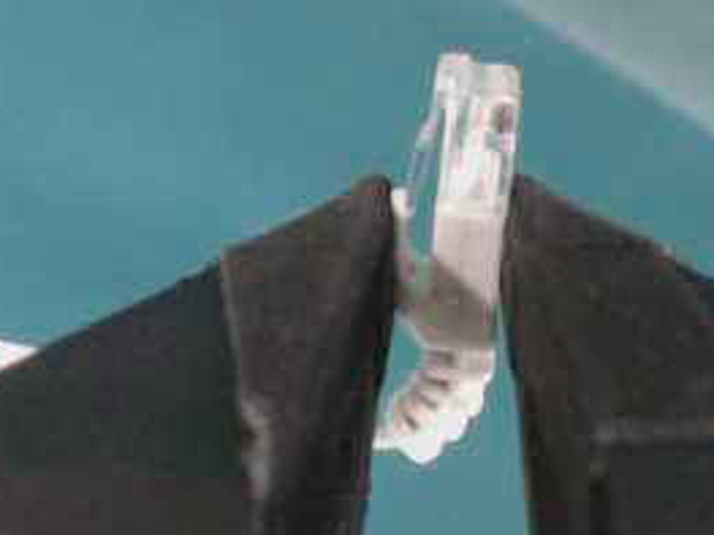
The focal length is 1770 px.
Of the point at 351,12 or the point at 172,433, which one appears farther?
the point at 351,12

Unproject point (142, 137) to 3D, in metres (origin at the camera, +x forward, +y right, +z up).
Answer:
(0.312, -0.038, 0.023)

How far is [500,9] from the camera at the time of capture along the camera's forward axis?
0.337 m

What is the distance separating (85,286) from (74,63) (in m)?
0.044

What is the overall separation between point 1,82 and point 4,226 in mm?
28

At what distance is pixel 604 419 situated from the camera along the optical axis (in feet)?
0.298

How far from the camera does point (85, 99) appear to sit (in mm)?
312

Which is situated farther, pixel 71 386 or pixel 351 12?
pixel 351 12

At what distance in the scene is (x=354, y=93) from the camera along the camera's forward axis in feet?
1.086

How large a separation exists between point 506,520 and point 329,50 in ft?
0.312

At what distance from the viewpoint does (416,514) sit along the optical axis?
0.296 meters

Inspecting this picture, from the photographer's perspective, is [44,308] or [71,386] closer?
[71,386]

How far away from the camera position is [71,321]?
293 mm

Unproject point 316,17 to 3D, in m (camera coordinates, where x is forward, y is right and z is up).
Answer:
(0.334, -0.008, 0.047)

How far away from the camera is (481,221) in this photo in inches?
6.10

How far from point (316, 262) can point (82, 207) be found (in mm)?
187

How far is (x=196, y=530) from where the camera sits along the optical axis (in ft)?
0.260

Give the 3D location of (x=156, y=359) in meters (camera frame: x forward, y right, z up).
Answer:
(0.099, -0.011, -0.005)

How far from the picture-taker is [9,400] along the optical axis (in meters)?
0.093

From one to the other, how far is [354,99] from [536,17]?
4.0 centimetres

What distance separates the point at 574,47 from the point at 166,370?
0.825ft
